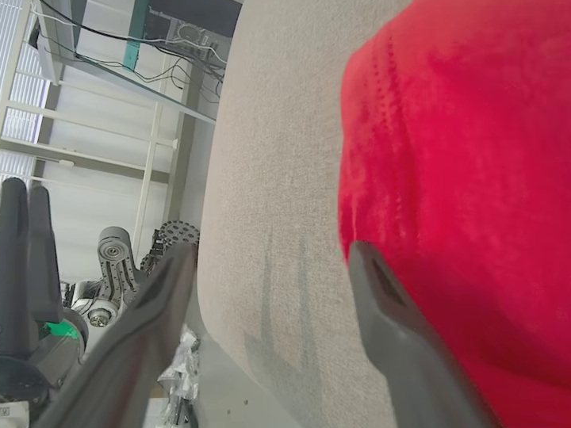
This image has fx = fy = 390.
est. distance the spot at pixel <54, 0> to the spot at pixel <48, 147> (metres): 1.49
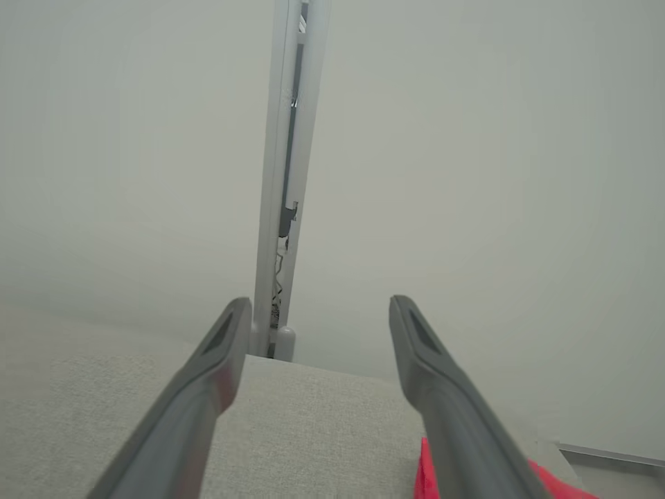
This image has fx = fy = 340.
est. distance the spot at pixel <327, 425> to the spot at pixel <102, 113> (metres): 0.58
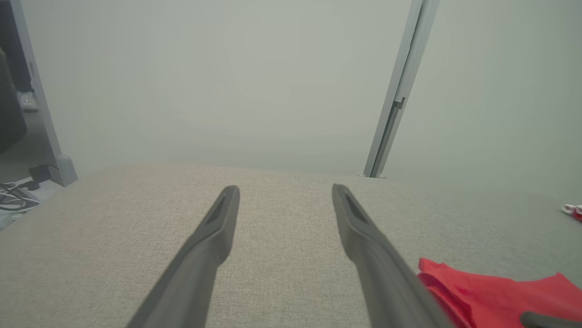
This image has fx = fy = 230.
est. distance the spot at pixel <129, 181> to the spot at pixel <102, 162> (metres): 0.42
